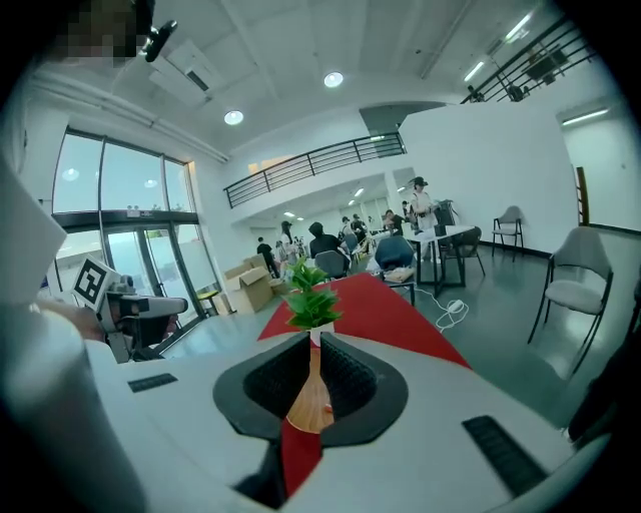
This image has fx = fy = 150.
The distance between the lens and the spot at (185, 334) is 2.36 meters.
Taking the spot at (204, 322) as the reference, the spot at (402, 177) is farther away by 1.45 meters.
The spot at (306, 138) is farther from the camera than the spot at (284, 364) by 3.75 meters.
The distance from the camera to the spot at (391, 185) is 3.90 meters.
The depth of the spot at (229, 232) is 4.06 meters.
